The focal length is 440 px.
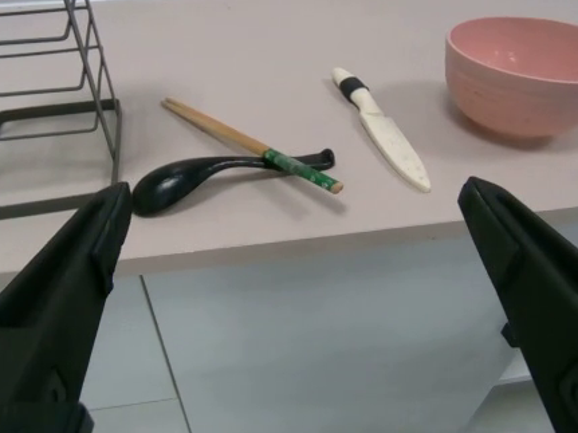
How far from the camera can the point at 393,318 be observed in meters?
0.409

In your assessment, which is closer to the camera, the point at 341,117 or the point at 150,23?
the point at 341,117

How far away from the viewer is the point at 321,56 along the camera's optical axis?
53.6 cm

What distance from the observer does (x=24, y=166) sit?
359mm

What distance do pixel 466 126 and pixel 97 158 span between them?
0.332 m

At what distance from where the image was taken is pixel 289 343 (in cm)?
40.6

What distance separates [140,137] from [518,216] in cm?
34.8

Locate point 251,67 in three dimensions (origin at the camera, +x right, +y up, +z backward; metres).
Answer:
(-0.044, 0.172, -0.510)

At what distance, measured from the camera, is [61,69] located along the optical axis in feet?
1.665

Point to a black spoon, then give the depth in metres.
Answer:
[199,180], 0.318 metres

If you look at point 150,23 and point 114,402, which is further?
point 150,23

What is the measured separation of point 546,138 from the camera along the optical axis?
40.2cm

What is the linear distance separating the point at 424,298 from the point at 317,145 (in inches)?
6.50

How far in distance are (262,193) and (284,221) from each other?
0.035 metres

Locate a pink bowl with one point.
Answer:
(539, 73)

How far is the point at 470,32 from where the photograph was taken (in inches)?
16.90

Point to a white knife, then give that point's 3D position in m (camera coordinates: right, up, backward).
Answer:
[380, 128], at (0.080, 0.078, -0.395)

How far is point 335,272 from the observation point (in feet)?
1.137

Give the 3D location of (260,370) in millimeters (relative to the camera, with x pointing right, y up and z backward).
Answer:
(-28, -152, -430)

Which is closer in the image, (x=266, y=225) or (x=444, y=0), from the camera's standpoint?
(x=266, y=225)
